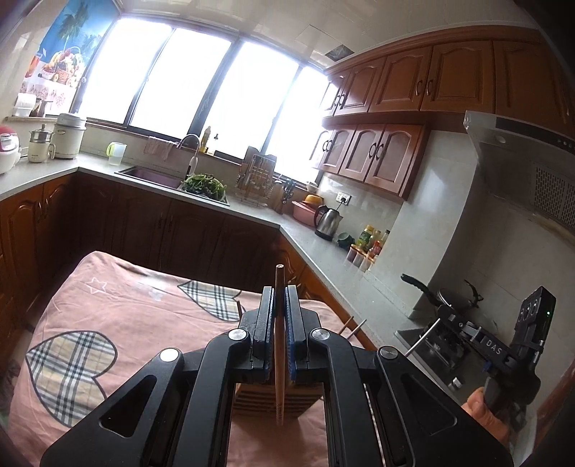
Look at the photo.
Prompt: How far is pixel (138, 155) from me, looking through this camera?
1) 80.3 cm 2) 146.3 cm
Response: 2

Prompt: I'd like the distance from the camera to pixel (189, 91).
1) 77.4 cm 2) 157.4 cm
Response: 2

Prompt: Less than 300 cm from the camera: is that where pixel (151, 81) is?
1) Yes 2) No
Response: 1

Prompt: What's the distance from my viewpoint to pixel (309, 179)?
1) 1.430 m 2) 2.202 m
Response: 2

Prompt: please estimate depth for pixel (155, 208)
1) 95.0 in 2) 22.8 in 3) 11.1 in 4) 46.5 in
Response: 4

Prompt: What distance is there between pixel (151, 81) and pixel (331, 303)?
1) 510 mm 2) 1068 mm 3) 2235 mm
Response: 3

